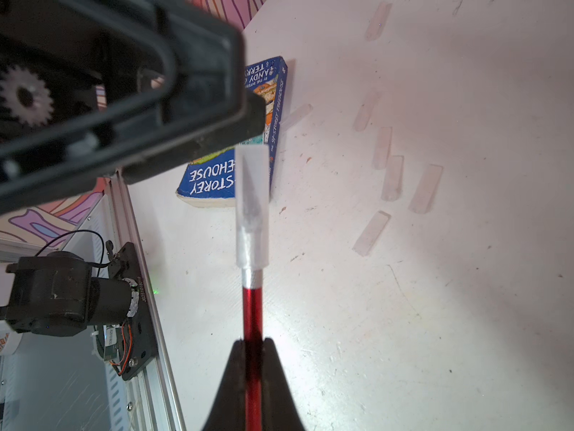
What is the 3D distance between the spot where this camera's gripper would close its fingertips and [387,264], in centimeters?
16.7

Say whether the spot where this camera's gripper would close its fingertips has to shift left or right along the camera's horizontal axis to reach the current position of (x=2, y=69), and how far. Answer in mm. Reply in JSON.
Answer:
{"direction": "left", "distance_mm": 54}

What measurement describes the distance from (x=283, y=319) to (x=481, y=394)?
154 mm

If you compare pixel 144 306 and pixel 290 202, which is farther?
pixel 144 306

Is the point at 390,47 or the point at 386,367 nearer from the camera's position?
the point at 386,367

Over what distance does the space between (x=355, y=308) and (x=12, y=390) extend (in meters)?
0.755

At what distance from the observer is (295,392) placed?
0.229m

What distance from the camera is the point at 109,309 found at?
0.311 m

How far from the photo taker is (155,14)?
50 millimetres

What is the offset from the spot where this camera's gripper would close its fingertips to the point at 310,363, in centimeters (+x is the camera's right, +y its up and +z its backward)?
(3.3, -7.9, -13.6)

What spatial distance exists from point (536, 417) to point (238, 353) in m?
0.204

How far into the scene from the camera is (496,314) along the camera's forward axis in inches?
7.51

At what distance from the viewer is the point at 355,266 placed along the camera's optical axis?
23.9 cm

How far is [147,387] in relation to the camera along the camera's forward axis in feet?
1.000

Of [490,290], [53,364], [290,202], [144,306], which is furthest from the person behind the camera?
[53,364]

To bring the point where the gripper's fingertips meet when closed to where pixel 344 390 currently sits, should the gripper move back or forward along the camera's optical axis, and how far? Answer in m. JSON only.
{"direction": "forward", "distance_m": 0.119}

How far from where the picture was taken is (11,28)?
48 mm

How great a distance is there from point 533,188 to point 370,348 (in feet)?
0.547

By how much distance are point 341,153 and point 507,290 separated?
17.3cm

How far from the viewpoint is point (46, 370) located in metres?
0.418

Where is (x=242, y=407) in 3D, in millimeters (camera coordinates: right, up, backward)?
(-12, -45, -60)

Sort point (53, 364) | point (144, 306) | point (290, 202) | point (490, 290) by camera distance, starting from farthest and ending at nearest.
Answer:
point (53, 364), point (144, 306), point (290, 202), point (490, 290)

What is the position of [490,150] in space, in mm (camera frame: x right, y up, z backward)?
(165, 50, -223)

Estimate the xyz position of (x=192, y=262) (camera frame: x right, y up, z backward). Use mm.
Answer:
(-139, -63, -335)

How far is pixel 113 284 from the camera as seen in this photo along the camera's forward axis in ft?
1.068

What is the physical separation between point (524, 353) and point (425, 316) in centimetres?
5.4

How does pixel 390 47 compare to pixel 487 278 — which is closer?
pixel 487 278
